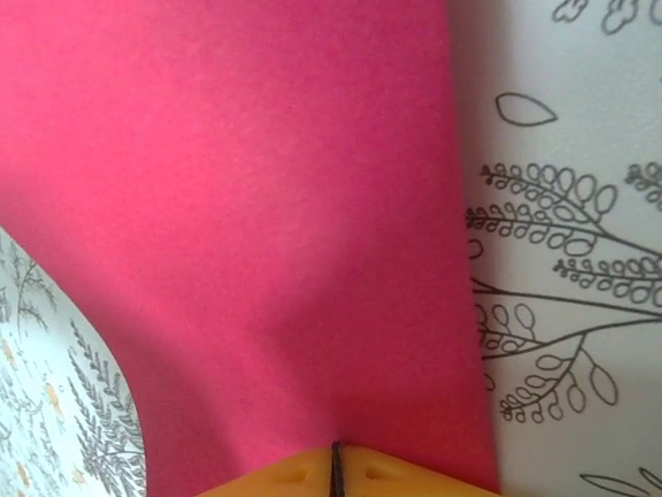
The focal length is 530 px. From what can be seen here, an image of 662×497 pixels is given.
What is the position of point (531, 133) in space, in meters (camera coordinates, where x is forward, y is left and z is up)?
(0.059, -0.022, 0.013)

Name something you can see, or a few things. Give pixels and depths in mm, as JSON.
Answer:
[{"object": "paper", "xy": [234, 191], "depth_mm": 87}]

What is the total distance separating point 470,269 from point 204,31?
5.1 centimetres

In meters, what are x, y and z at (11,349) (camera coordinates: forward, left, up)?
(0.265, 0.164, -0.052)

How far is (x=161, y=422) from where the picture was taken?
0.139 metres

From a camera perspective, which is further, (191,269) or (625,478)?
(191,269)

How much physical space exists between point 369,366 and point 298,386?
0.019 m

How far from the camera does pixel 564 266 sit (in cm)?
6.0

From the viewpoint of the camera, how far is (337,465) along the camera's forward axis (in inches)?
3.08

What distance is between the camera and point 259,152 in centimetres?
8.0

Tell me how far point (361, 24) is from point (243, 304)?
5.3 centimetres

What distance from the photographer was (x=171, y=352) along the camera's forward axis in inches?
4.84

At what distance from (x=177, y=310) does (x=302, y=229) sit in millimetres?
48

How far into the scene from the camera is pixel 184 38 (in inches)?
3.16

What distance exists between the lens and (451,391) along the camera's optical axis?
73 mm

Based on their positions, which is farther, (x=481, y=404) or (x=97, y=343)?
(x=97, y=343)

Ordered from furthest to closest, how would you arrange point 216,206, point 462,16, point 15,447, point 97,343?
point 15,447, point 97,343, point 216,206, point 462,16

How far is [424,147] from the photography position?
0.208 feet
